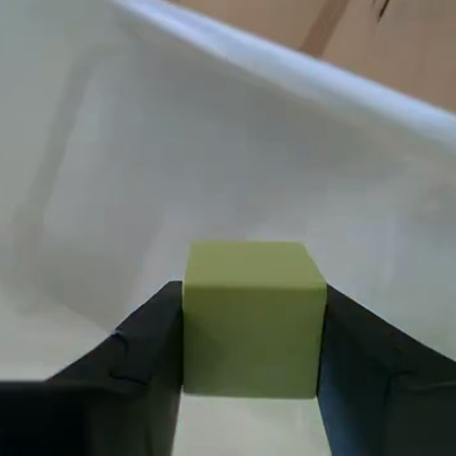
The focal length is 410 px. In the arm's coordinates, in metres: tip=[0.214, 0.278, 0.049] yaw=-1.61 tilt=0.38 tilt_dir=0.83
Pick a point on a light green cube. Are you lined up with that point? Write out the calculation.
Light green cube: pixel (252, 321)
Going straight down, the gripper lands at: (246, 303)
Error right in the picture ≈ 0.007 m
Error up in the picture ≈ 0.002 m
Picture right, in the arm's axes = (cos(yaw), sin(yaw)) = (cos(-1.61), sin(-1.61)) = (-0.039, -0.999)
Picture up, in the arm's axes = (-sin(yaw), cos(yaw)) = (0.999, -0.039)
Move = error right × picture right + error up × picture up = 0.007 × (-0.039, -0.999) + 0.002 × (0.999, -0.039) = (0.002, -0.007) m
Target = tip + move = (0.214, 0.278) + (0.002, -0.007) = (0.216, 0.271) m
Length of the move = √(0.002² + (-0.007)²) = 0.007 m
Lined up (within 0.02 m)? 0.007 < 0.02, so yes
